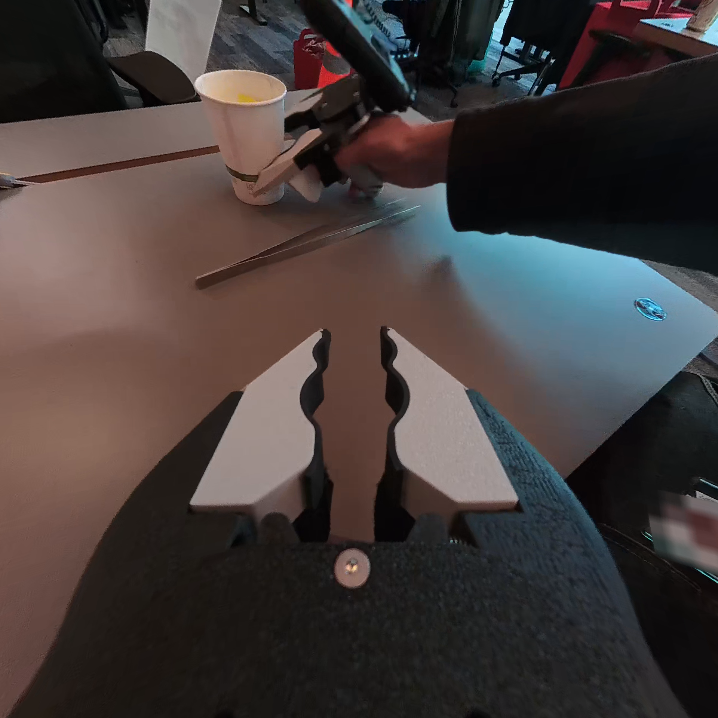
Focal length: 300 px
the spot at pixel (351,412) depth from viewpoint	25.2 centimeters
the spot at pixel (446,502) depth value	6.4 centimeters
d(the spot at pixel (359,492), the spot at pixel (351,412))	6.2 centimeters
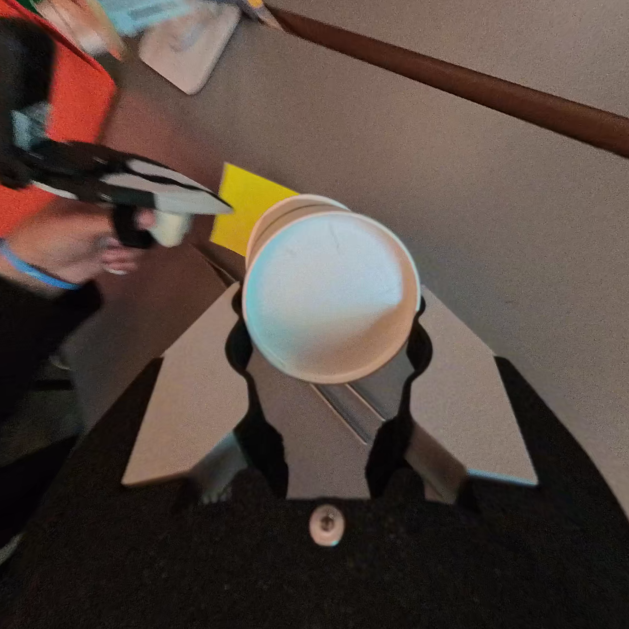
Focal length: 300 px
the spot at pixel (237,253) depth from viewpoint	34.1 centimeters
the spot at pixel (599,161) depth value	17.5 centimeters
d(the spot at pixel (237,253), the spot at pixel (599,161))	30.8 centimeters
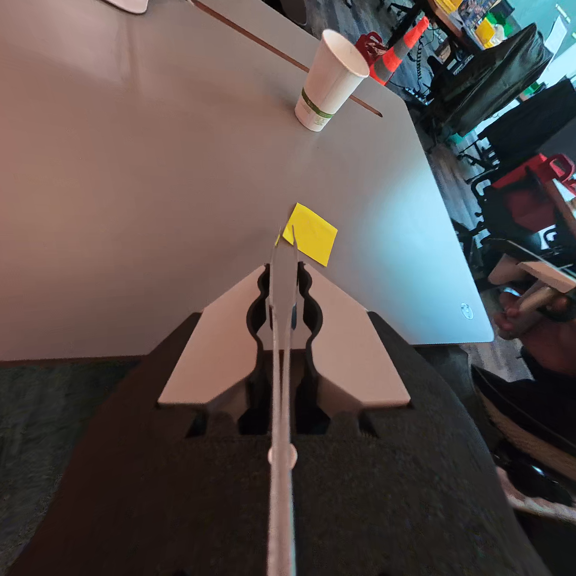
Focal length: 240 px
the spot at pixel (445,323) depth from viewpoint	44.0 centimeters
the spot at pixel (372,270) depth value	39.4 centimeters
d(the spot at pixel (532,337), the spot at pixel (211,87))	60.6 centimeters
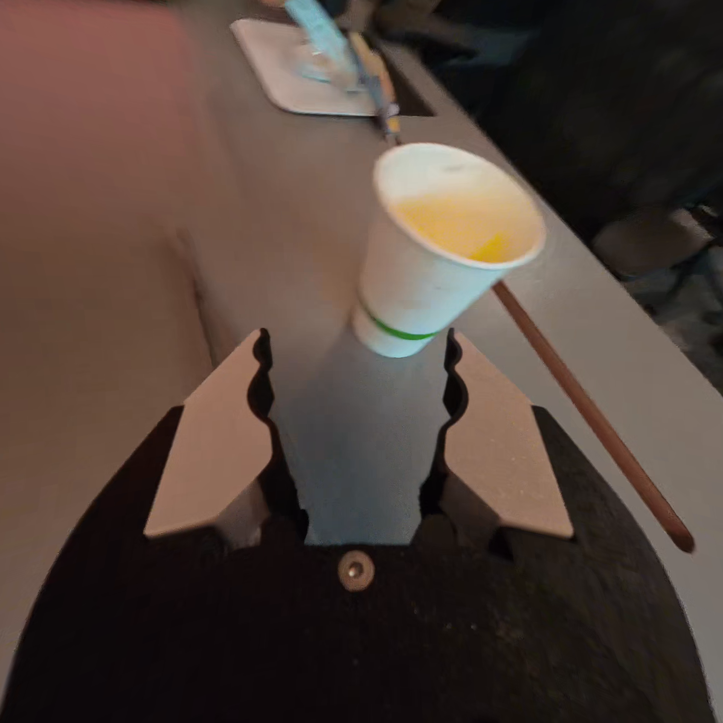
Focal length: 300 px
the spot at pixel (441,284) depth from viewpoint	14.4 centimeters
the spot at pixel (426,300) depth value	15.7 centimeters
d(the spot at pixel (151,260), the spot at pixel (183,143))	14.8 centimeters
